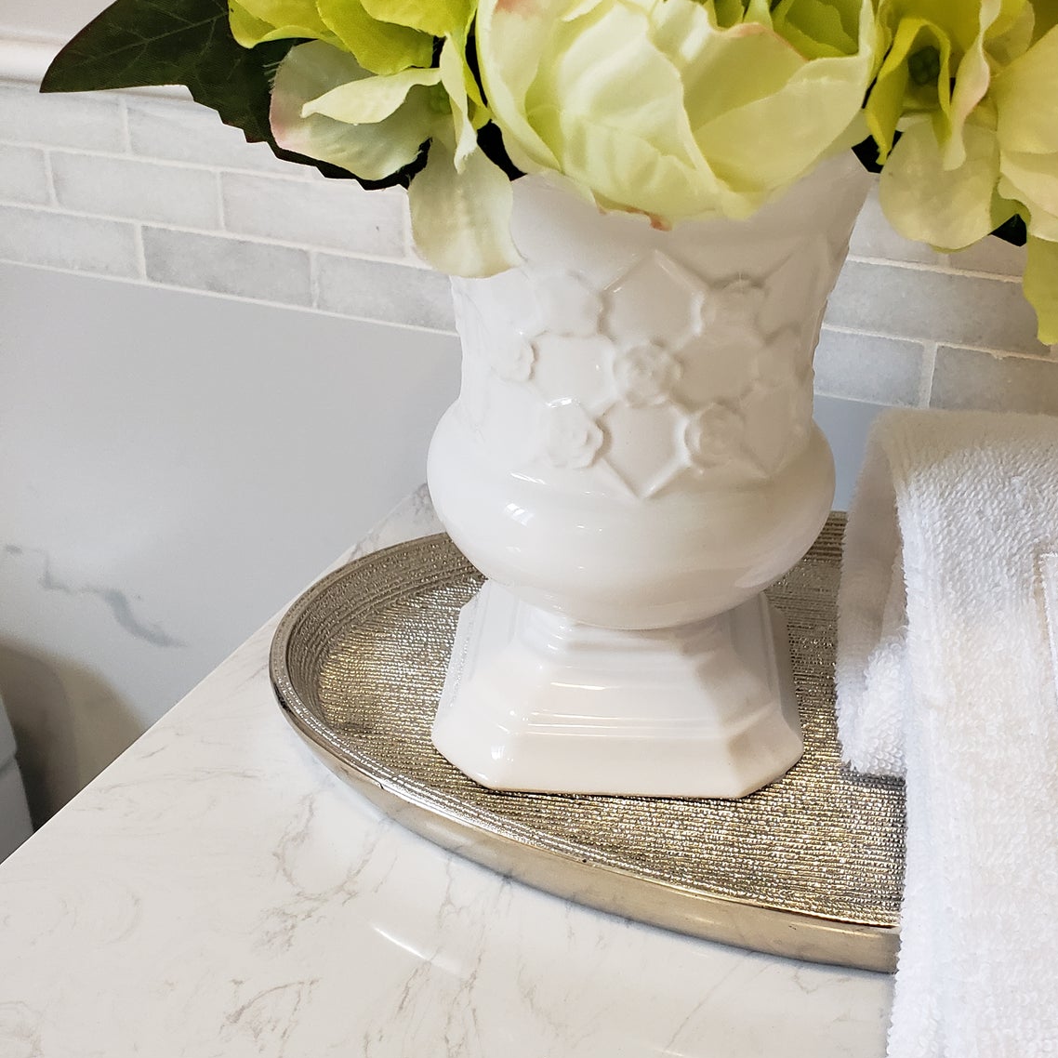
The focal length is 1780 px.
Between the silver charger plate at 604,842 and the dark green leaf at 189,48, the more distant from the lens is the silver charger plate.
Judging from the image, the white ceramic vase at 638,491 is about 14.7 centimeters long.
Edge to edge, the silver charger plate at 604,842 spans 12.6 centimeters.
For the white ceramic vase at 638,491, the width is 10.1 centimeters.
